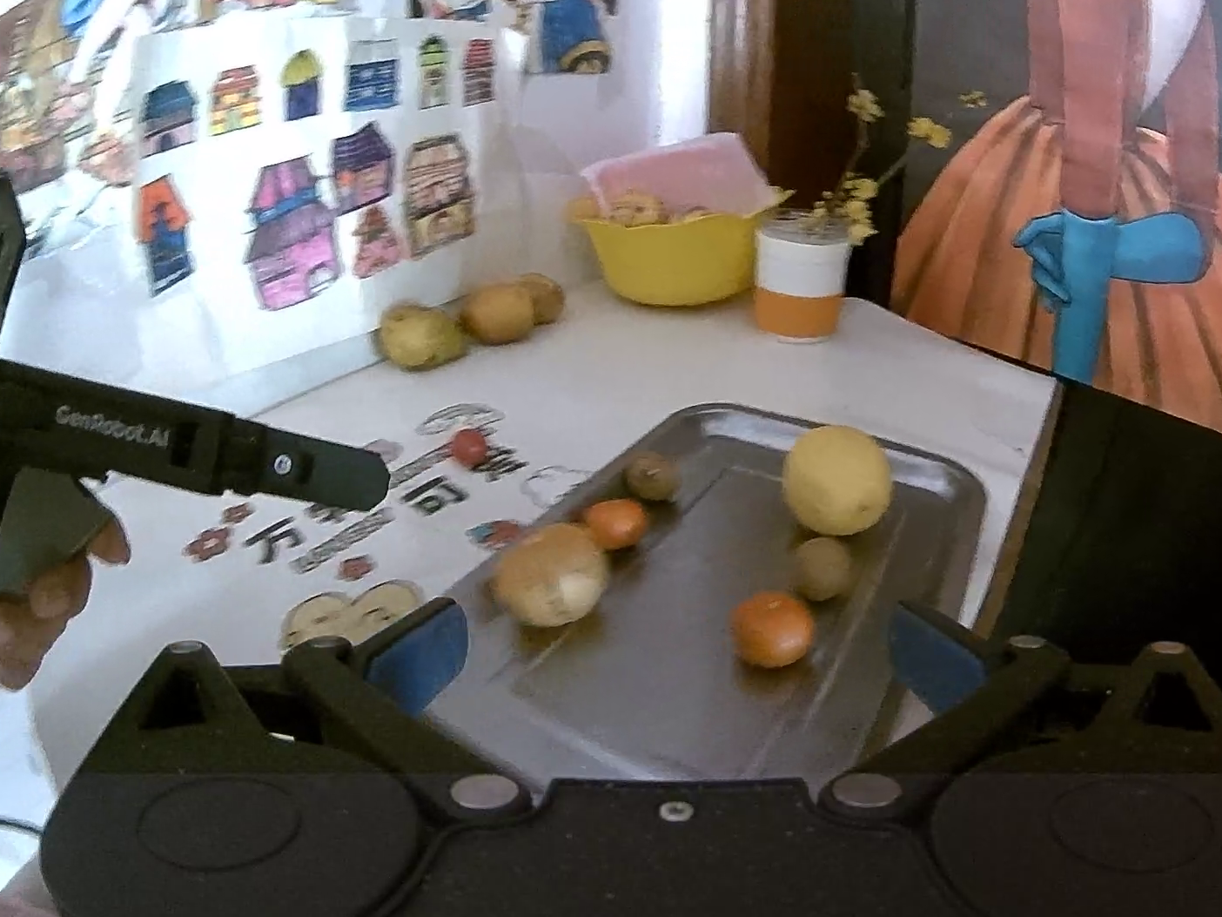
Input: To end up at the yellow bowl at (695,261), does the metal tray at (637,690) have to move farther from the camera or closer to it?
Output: farther
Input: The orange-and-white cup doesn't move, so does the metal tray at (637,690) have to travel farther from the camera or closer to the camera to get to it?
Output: farther
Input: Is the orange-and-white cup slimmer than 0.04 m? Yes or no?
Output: no
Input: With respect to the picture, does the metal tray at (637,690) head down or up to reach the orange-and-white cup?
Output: up
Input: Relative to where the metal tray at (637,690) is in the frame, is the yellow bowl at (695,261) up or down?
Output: up
